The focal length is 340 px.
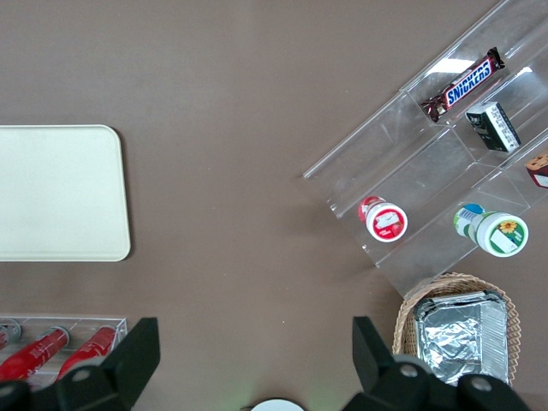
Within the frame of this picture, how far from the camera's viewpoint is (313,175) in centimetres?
61.3

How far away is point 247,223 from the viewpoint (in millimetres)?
636

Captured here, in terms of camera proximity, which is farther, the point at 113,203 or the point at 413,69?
the point at 113,203

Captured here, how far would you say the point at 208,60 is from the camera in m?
0.579

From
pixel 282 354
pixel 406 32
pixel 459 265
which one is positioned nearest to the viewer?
pixel 406 32

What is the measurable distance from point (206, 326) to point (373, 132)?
1.620ft

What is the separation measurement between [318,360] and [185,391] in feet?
0.945

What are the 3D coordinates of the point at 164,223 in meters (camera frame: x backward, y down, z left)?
(-0.641, 0.040, 0.216)

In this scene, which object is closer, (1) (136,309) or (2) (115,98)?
(2) (115,98)

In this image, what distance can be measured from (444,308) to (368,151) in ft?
0.965

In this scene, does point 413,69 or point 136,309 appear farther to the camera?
point 136,309

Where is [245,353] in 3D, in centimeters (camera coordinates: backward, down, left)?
(-69.5, 30.7, 6.9)

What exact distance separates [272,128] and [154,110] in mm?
210

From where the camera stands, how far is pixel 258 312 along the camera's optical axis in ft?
2.214

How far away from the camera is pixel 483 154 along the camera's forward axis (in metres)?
0.595

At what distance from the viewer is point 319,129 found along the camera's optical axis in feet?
1.958

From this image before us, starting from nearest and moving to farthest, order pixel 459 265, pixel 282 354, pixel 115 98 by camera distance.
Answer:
pixel 115 98, pixel 459 265, pixel 282 354

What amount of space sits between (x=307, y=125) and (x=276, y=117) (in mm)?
57

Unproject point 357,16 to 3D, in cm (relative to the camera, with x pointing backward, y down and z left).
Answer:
(-55.7, -30.4, -12.7)

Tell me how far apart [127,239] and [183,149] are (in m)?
0.205

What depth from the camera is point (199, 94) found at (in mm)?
592

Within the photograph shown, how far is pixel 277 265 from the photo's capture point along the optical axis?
2.134 feet

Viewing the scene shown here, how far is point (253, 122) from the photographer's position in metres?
0.598
